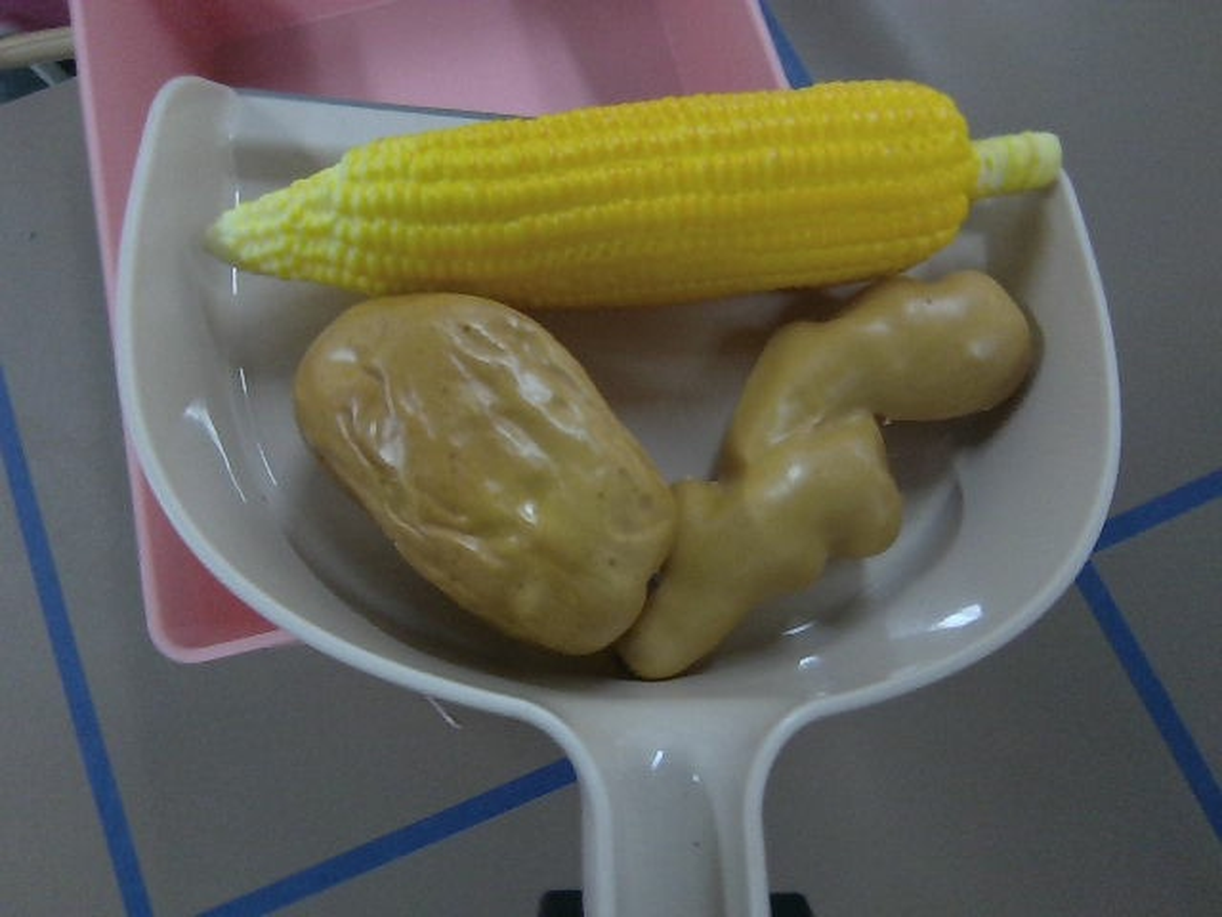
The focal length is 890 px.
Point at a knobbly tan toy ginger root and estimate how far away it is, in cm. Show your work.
Pixel: (804, 495)
Edge pixels: (641, 675), (968, 271)
Size in pixels = √((968 − 641)² + (675 − 271)²) = 520 px
Physical size ≈ 11.6 cm
Distance = focal length × physical size / size in pixels = 890 × 11.6 / 520 = 19.9 cm
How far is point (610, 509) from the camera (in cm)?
16.5
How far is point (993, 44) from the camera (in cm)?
41.7
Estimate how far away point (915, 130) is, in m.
0.183
